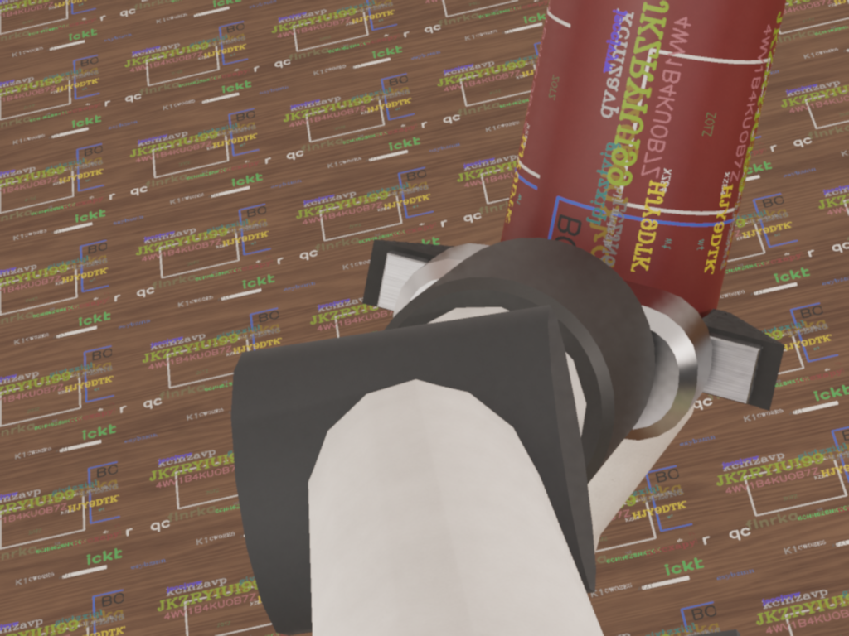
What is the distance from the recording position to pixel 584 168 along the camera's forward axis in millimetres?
896

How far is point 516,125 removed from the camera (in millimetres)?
3029

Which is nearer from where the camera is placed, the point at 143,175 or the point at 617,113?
the point at 617,113

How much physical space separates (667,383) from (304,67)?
237.4 centimetres

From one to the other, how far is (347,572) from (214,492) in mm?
2149

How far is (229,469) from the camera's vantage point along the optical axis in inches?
106.69

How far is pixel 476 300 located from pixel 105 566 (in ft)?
6.226

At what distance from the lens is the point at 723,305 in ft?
9.015

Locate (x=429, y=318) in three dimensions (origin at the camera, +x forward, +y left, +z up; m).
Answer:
(0.792, -0.002, 0.000)

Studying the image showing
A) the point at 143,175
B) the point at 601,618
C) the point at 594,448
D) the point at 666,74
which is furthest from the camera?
the point at 143,175

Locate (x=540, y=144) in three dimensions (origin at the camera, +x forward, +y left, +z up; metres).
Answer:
(0.908, -0.038, 0.057)

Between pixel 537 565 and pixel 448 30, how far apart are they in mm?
2681

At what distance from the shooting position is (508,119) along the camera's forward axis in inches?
119.68

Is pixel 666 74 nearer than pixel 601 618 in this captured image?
Yes

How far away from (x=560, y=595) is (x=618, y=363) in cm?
28.1

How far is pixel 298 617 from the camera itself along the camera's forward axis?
71.2 centimetres

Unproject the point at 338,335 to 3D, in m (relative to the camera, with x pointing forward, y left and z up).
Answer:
(2.826, 0.087, -0.018)

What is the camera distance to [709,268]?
914 mm

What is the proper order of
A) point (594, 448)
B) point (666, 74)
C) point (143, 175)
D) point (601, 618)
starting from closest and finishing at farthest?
point (594, 448), point (666, 74), point (601, 618), point (143, 175)

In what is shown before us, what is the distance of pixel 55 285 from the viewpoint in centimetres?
297.8

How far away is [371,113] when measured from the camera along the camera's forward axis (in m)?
3.096

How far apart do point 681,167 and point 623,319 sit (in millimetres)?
95
